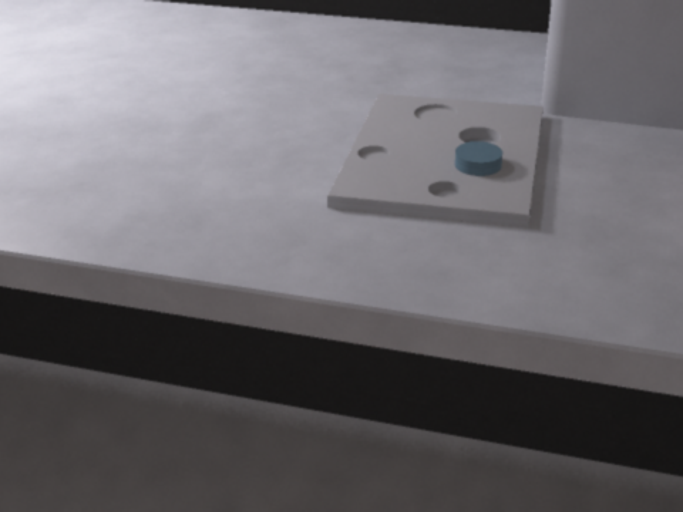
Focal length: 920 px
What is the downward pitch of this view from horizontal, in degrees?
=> 33
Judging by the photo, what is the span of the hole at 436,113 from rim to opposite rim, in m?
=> 0.04
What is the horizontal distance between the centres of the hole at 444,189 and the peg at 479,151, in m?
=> 0.05
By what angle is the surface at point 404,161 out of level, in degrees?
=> 0
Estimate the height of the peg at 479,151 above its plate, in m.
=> 0.01
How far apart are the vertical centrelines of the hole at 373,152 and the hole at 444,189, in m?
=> 0.08
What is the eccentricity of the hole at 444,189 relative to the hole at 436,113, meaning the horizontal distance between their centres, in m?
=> 0.13
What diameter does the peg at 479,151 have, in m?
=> 0.03
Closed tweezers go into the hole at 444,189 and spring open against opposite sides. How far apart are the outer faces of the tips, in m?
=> 0.02
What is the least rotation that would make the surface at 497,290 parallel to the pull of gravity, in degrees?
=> 90
